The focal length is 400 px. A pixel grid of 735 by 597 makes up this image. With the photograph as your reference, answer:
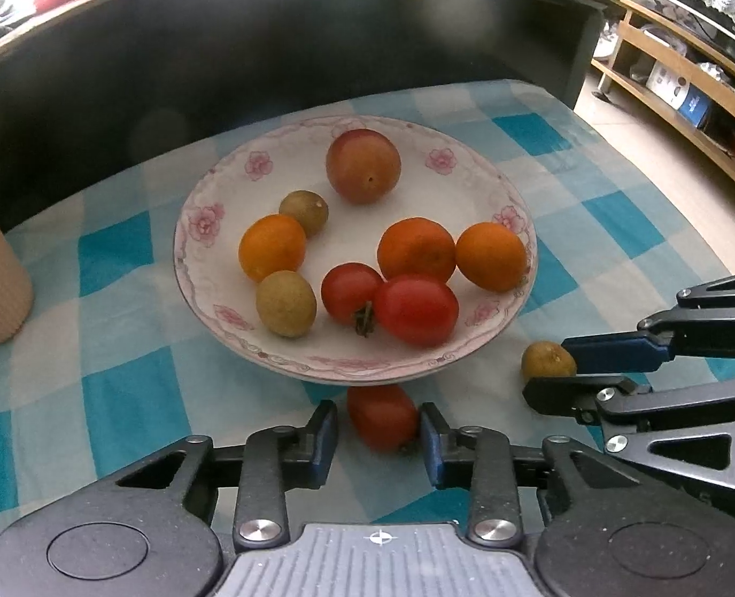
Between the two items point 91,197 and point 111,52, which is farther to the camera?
point 91,197

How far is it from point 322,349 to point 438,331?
5.0 centimetres

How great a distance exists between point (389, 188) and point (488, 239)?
79mm

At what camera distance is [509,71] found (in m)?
0.33

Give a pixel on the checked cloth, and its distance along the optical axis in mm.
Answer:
(114, 397), 163 mm

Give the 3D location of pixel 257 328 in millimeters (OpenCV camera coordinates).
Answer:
(-48, 13, 172)

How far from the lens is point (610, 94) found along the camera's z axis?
1066mm

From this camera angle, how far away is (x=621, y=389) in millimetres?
119

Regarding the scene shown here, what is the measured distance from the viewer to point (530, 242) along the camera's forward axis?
0.19 meters

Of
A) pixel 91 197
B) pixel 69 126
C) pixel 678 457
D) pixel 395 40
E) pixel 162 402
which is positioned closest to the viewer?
pixel 678 457

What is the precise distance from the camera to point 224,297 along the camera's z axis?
0.18 m

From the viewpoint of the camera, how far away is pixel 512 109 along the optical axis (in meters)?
0.32

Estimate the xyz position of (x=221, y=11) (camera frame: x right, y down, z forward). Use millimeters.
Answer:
(-94, -184, 194)

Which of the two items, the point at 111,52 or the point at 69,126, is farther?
the point at 69,126

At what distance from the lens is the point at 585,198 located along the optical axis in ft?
0.85

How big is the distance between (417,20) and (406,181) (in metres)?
0.15

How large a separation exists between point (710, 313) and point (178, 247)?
23.5 cm

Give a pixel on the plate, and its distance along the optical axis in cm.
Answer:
(520, 216), 19.8 cm

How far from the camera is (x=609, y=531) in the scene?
4.7 centimetres

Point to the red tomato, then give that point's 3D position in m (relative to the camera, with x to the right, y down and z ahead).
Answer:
(383,423), at (0.006, 0.046, 0.142)
